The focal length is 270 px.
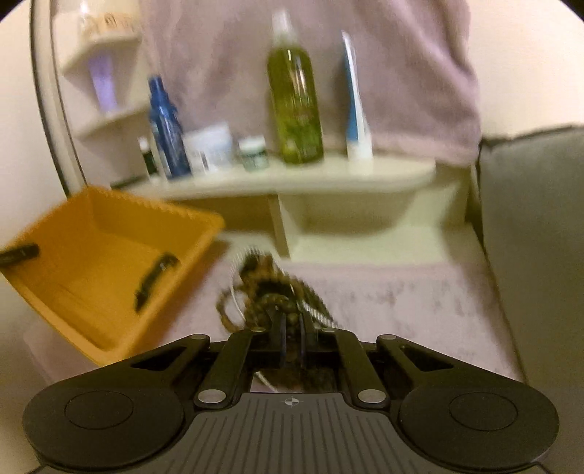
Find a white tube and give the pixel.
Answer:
(356, 105)

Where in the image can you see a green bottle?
(295, 102)

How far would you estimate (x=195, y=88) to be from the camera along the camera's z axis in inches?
12.11

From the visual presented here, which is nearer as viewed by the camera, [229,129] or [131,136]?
[229,129]

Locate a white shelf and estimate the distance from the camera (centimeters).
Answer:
(292, 178), 26.3 centimeters

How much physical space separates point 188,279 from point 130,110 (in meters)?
0.265

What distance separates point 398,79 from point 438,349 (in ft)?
0.880

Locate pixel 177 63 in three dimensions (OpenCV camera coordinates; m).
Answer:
(-0.155, -0.265, 0.292)

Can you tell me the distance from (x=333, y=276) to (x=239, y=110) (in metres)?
0.235

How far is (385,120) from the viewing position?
268 mm

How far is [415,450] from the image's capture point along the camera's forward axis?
0.123 feet

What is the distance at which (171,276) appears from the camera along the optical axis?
0.771ft

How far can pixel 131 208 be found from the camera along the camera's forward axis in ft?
1.096

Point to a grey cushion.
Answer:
(536, 237)

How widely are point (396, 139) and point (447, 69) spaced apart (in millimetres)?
107

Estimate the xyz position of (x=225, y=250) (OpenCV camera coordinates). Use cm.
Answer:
(-8.5, -0.3, 36.3)

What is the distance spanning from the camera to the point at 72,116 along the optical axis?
11.97 inches

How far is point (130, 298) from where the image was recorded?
0.281 meters

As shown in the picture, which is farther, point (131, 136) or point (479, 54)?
point (131, 136)

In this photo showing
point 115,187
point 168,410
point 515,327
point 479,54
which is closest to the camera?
point 168,410

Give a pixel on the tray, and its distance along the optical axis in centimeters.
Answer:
(153, 204), 32.7 centimeters

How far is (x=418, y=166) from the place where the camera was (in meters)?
0.246

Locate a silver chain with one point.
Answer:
(326,322)
